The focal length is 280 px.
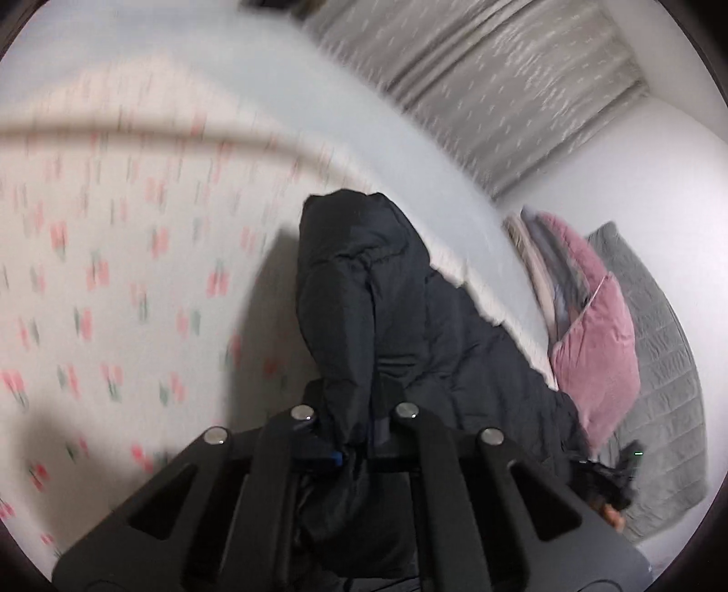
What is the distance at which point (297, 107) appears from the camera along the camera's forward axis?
0.35 meters

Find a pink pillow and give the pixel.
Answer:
(596, 337)

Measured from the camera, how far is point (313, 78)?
0.48 m

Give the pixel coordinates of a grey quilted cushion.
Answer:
(664, 364)

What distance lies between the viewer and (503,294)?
0.54 m

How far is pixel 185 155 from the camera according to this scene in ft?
0.54

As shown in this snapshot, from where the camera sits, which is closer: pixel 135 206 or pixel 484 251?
pixel 135 206

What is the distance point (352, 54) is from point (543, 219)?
1.74m

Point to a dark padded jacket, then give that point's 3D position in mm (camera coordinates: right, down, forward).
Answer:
[364,282], at (5, -2, 129)

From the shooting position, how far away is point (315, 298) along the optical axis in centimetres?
11.8

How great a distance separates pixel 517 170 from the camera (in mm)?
2091

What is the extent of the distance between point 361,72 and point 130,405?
2297 mm

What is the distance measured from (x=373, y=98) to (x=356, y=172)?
626mm

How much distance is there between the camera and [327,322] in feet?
0.36

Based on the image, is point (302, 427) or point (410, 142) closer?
point (302, 427)

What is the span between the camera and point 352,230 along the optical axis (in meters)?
0.14

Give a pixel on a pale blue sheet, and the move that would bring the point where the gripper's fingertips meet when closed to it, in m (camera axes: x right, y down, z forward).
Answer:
(281, 91), offset (-0.112, -0.338, 0.213)

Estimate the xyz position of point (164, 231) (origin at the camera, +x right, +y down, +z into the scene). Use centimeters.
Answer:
(-10.9, -3.2, 13.1)

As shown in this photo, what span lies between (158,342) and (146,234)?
63 millimetres

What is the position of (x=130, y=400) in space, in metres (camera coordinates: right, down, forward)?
(-0.096, 0.049, 0.083)

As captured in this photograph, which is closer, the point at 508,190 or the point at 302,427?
the point at 302,427
